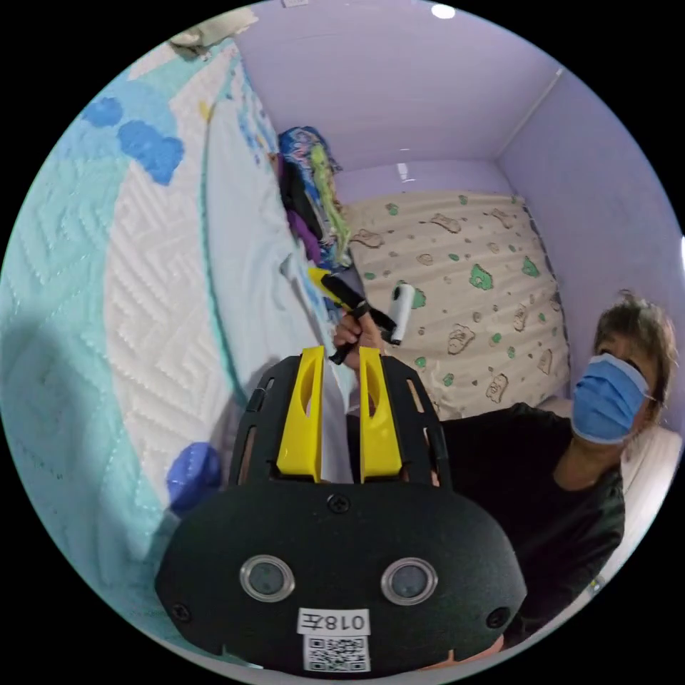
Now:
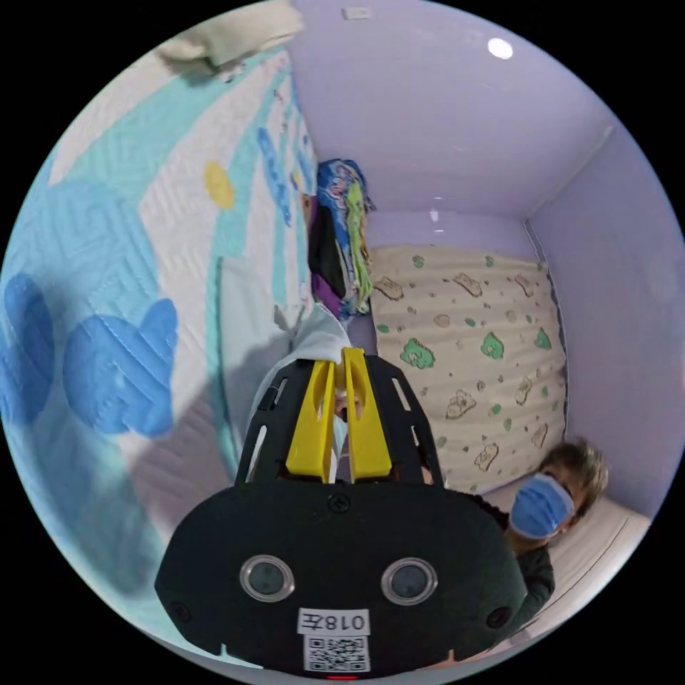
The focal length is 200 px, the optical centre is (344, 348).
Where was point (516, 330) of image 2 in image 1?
[501, 260]
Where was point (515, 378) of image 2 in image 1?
[509, 306]
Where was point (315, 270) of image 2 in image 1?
[289, 205]
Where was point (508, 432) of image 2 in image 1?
[513, 359]
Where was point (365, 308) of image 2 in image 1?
[347, 261]
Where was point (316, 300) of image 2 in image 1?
[296, 236]
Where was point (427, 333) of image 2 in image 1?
[413, 274]
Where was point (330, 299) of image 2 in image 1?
[308, 237]
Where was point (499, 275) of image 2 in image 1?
[474, 211]
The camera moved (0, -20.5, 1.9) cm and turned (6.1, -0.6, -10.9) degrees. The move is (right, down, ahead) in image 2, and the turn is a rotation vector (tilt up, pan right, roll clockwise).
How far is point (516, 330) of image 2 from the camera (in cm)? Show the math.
In image 1: (501, 260)
Lens distortion: too large to triangulate
Depth by eye ≈ 148.6 cm
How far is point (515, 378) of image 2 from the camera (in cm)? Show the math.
In image 1: (509, 306)
Lens distortion: too large to triangulate
Depth by eye ≈ 146.1 cm
